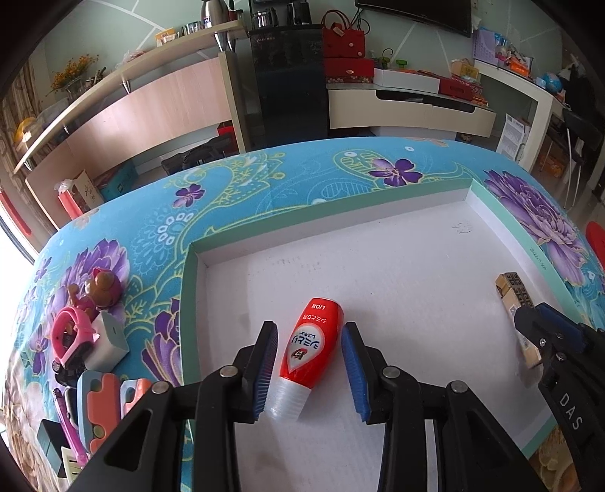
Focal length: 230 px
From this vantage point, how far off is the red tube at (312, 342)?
0.119m.

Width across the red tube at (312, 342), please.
0.023m.

